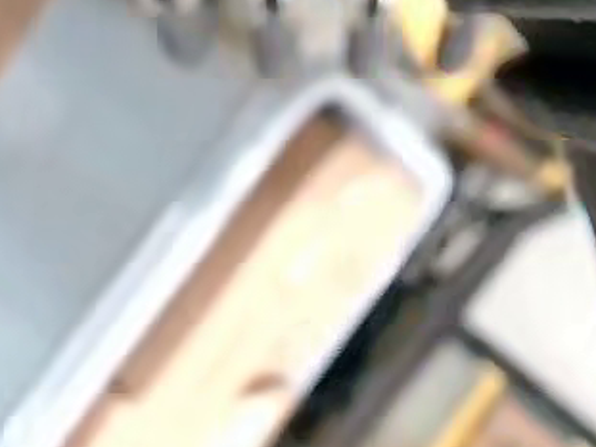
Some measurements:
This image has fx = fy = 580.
From the spot at pixel [22, 12], how far is the spot at pixel [10, 325]? Report lengths in cm.
28.1 centimeters.
Is the spot at pixel [261, 194] less than 30 centimeters away from where the picture was taken? Return a boolean.
False
What's the depth of the spot at pixel [161, 292] in this frame? Report lengths in cm.
38.9 centimeters.
The spot at pixel [138, 282] — depth? Report lengths in cm.
38.4 centimeters.
Quick one: depth of the spot at pixel [58, 198]? Report lengths in cm.
43.7 centimeters.
how far the spot at pixel [58, 198] from the spot at pixel [161, 292]
Report lengths in cm.
12.1 centimeters.
More than 66 centimeters between the camera and the spot at pixel [22, 12]? Return a boolean.
False
